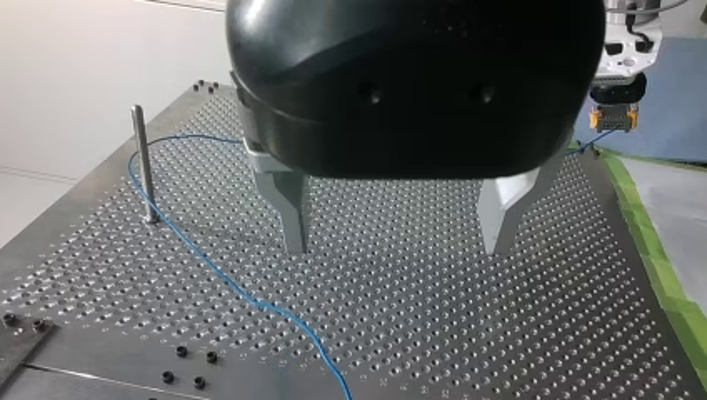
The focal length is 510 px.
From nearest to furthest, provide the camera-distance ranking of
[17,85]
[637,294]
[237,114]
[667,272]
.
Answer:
[637,294], [667,272], [237,114], [17,85]

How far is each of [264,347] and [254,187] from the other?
11.93 inches

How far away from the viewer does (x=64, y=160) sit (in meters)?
1.784

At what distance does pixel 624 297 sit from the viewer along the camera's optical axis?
0.640m

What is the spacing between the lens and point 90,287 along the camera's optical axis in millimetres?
549

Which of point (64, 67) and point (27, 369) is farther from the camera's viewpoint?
point (64, 67)

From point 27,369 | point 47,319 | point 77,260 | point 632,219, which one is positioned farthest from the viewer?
point 632,219

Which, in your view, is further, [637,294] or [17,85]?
[17,85]

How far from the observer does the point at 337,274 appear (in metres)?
0.613

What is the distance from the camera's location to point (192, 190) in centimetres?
72.2

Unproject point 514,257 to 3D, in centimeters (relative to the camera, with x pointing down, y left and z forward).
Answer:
(5.6, -20.8, 68.2)

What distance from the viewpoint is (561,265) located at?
26.67 inches

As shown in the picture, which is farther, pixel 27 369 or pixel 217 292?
pixel 217 292

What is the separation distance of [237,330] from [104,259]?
0.634ft

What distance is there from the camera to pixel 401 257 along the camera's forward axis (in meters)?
0.654

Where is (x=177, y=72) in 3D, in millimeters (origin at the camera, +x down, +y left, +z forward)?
(-436, 553, 1546)

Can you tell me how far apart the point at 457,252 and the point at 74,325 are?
0.452 meters

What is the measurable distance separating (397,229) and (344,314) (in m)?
0.184

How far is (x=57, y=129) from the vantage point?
1.712m

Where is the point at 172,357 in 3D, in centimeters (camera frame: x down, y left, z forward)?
(13.6, 17.9, 48.7)

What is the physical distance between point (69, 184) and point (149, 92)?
52.4 cm

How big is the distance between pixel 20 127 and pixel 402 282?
1680mm

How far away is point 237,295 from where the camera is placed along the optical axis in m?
0.564
